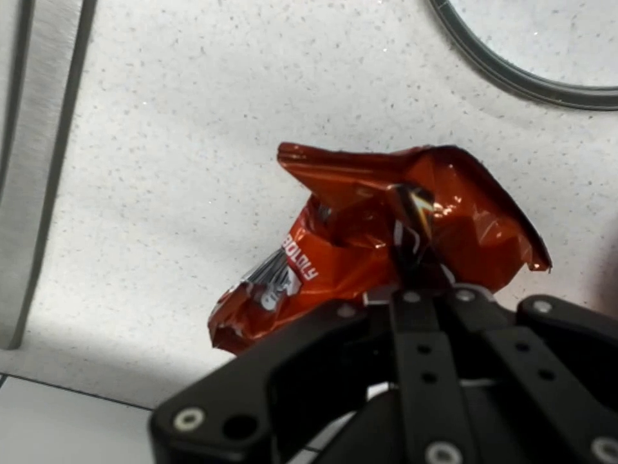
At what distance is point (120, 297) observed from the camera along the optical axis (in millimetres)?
379

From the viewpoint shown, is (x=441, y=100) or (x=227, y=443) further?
(x=441, y=100)

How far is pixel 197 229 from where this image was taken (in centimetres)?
34.1

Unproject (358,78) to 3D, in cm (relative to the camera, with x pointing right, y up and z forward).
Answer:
(3.0, 9.1, 27.7)

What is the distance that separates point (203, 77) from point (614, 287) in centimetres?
35.0

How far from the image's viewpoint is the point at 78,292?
1.235ft

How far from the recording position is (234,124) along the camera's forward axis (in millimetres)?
295

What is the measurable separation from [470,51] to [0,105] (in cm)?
27.9

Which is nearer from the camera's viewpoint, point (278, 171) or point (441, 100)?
point (441, 100)

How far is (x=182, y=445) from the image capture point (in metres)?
0.080

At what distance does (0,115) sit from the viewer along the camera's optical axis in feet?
0.968

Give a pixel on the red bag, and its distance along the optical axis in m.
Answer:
[355, 258], 0.157 m

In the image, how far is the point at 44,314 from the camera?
0.390m

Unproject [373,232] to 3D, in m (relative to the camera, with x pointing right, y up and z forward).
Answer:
(0.021, 0.000, 0.155)

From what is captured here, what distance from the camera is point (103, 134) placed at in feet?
0.986

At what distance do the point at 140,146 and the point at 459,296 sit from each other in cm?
24.3

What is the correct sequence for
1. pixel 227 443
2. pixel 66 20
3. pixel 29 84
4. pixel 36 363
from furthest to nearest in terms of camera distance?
pixel 36 363 > pixel 29 84 > pixel 66 20 > pixel 227 443

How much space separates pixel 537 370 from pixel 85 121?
29.2 cm
